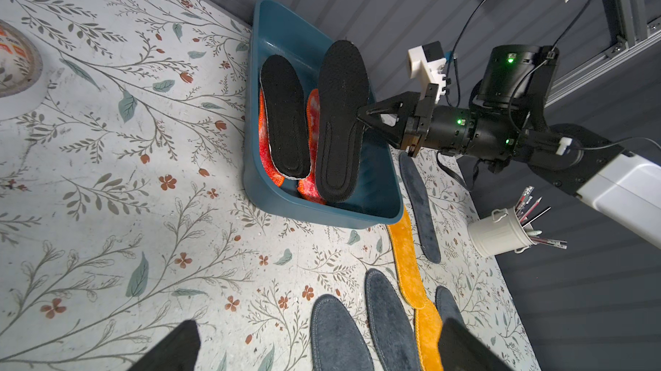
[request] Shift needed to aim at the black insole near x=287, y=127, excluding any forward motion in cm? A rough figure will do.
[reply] left: 4 / up: 1
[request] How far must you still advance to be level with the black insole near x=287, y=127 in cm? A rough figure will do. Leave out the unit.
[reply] 30
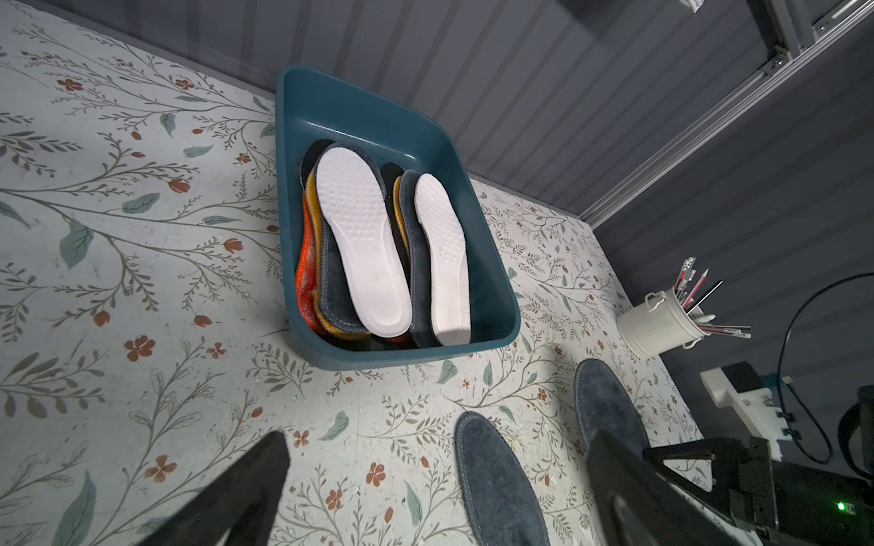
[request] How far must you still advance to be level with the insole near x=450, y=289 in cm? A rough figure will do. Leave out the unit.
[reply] 23
